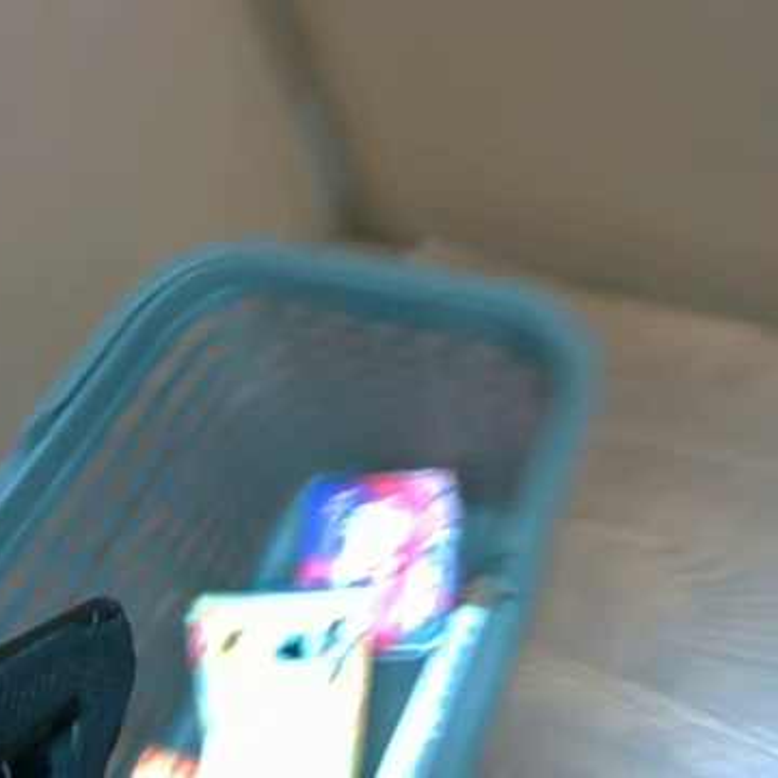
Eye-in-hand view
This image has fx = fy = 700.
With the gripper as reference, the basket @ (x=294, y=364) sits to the left.
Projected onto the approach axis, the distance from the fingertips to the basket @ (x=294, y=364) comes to 39.8 centimeters.
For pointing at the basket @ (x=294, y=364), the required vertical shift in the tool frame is down.
